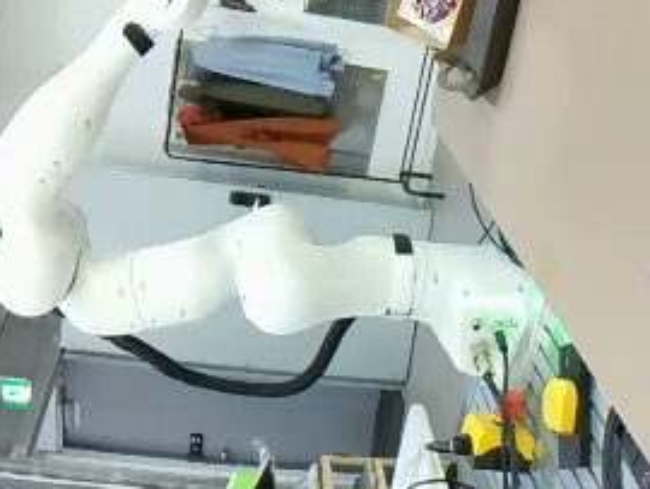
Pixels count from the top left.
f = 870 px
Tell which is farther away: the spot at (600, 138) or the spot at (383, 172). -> the spot at (383, 172)
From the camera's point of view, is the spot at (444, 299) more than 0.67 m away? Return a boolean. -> true
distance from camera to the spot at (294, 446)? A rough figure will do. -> roughly 5.23 m
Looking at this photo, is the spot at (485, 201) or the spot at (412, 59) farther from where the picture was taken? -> the spot at (412, 59)
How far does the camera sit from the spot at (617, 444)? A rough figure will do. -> roughly 0.85 m
